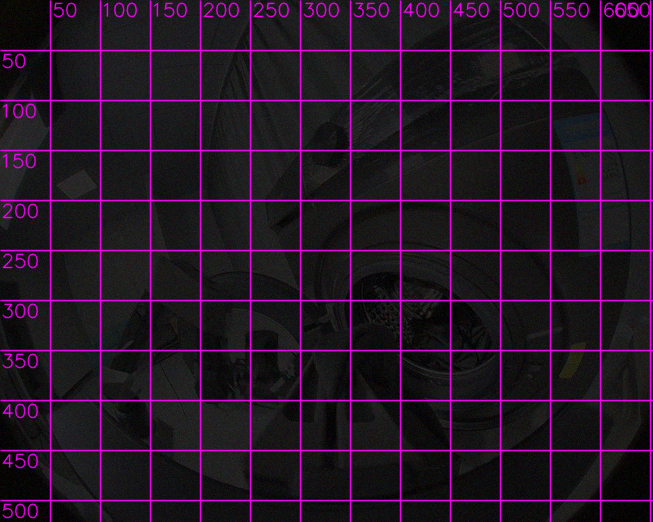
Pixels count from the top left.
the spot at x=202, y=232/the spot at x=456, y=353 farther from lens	The spot at x=202, y=232.
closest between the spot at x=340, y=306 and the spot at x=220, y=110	The spot at x=340, y=306.
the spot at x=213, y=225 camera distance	371 cm.
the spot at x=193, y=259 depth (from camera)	341 cm.
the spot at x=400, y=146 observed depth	15 cm.
